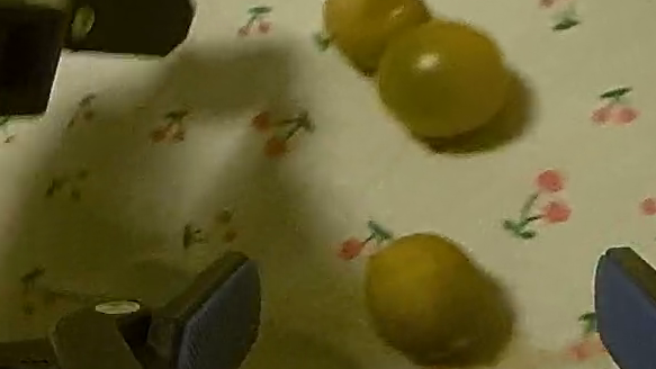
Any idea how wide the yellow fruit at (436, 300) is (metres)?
0.025

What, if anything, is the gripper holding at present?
The gripper is not holding anything.

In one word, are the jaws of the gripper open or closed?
Open

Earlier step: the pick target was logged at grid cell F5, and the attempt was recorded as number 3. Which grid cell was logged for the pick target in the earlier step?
The pick target was logged at grid cell F5.

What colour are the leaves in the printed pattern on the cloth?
The printed leaves are green.

